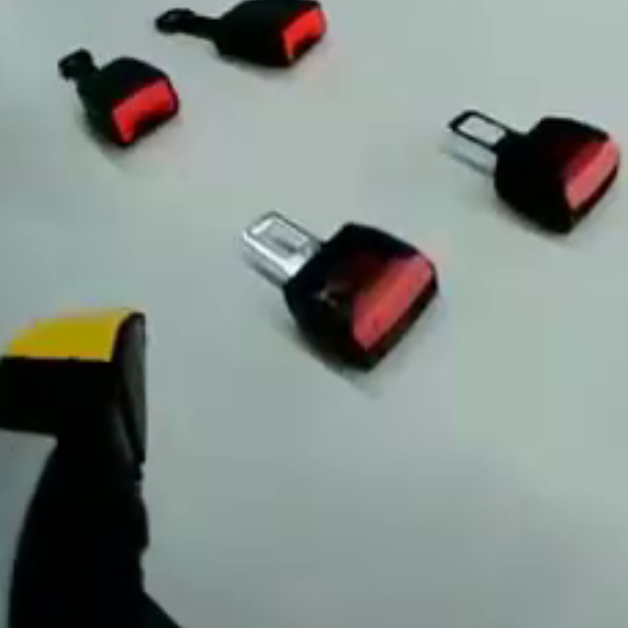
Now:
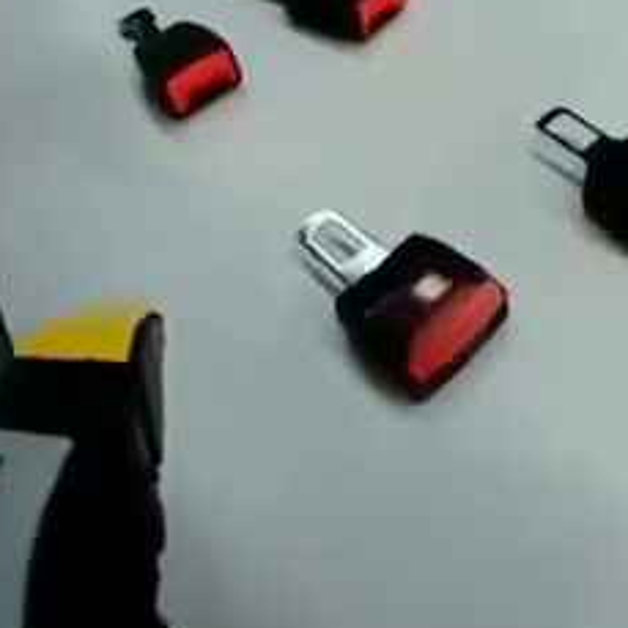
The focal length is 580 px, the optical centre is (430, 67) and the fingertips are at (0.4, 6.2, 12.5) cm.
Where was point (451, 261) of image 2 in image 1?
[384, 244]
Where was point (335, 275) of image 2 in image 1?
[280, 270]
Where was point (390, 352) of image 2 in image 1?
[336, 329]
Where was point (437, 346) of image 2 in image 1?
[379, 318]
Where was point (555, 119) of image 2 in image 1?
[465, 120]
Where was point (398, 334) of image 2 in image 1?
[344, 309]
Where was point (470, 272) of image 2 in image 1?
[402, 252]
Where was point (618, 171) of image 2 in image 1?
[524, 159]
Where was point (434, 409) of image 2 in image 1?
[378, 377]
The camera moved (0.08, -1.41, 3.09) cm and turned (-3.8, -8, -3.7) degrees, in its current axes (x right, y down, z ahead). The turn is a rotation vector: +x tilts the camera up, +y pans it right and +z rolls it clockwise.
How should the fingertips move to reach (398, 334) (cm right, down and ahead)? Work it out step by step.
Match in image 1: (344, 309)
Lens distortion: significant, but it mostly cancels in the depth
With the camera's turn undone = (344, 309) rotated by (3.8, 8, 3.7) degrees = (413, 259)
Disparity in y = 259 - 334 = -75 px
Pixels from centre = 259 - 67 = 192 px
Depth = (focal length * move down - pixels from centre * move ahead) / disparity = (580 * (-1.41) - 192 * 3.09) / (-75) = (-817.8 - 593.28) / (-75) = -1411.08 / (-75) = 18.8 cm
Right of the camera ~ -1.1 cm
Down from the camera ~ 9.3 cm
From the fingertips = (right, down, depth) - fingertips = (-1.1, 9.3, 18.8) - (0.4, 6.2, 12.5) = (-1.5, 3.1, 6.3) cm
Between the fingers? no
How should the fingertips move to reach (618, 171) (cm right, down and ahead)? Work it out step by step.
Match in image 1: (524, 159)
Lens distortion: too large to triangulate
Depth ~ 22.7 cm
Right of the camera ~ 7.7 cm
Down from the camera ~ 4.3 cm
From the fingertips = (right, down, depth) - fingertips = (7.7, 4.3, 22.7) - (0.4, 6.2, 12.5) = (7.3, -1.9, 10.2) cm
Between the fingers? no
